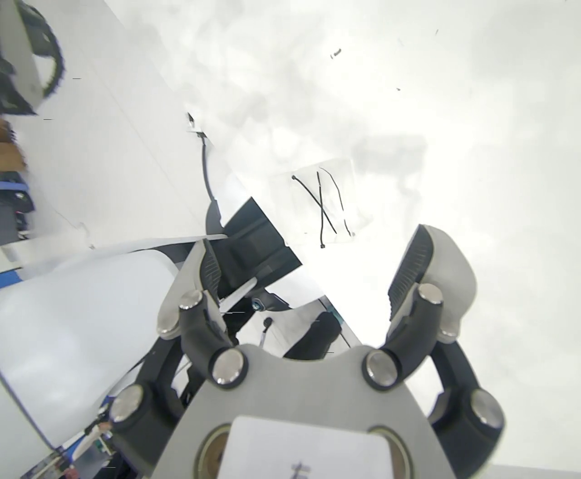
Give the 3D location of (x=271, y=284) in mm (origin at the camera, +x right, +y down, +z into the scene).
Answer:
(-146, 238, 799)

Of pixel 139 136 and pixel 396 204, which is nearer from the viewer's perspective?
pixel 396 204

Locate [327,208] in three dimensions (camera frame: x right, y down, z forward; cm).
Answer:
(2.6, -2.0, 27.0)

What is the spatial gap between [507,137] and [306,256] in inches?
9.88

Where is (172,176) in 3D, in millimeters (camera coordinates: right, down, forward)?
(-999, -349, 1488)

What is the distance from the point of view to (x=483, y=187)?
0.624 feet

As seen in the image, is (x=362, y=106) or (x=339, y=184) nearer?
(x=362, y=106)

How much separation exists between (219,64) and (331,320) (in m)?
0.980

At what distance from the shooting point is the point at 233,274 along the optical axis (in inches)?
27.54

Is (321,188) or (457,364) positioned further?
(321,188)

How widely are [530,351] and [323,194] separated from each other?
27.7 cm

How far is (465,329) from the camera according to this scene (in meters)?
0.233

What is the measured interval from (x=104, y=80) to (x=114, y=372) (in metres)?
2.237

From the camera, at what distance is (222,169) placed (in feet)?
4.049

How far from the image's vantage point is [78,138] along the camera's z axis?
78.77 inches

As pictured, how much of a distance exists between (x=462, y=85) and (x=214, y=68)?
0.307m

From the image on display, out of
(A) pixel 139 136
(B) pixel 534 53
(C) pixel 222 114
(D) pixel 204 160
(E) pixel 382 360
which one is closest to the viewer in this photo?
(E) pixel 382 360

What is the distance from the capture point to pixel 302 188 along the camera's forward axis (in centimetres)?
27.8

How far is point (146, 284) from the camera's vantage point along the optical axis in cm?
33.5

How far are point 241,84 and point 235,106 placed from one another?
0.095 feet

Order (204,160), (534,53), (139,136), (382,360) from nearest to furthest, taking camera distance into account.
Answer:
(382,360) → (534,53) → (204,160) → (139,136)

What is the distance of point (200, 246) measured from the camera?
0.107 m

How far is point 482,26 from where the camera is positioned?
0.531 ft
